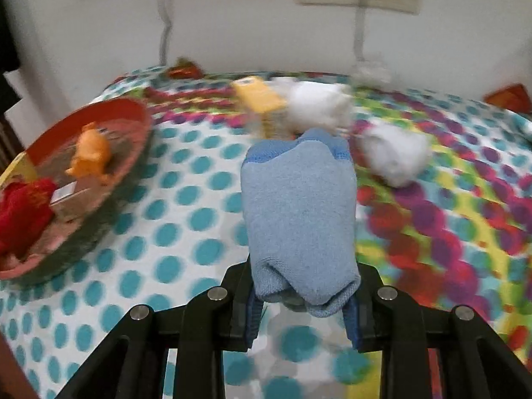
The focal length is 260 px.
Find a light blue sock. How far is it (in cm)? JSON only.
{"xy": [298, 188], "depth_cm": 10.4}
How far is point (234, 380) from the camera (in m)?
0.12
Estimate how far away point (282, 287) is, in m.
0.08
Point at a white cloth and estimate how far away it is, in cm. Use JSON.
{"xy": [398, 155], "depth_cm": 19.2}
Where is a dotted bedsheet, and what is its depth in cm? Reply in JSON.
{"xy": [505, 228], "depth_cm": 17.3}
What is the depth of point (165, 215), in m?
0.21
